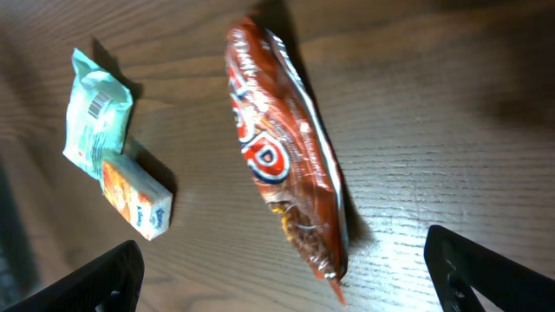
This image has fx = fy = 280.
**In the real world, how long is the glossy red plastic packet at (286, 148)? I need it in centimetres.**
15 centimetres.

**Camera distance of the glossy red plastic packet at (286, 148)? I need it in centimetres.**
It's roughly 17 centimetres from the lens.

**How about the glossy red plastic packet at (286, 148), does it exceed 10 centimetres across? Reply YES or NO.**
NO

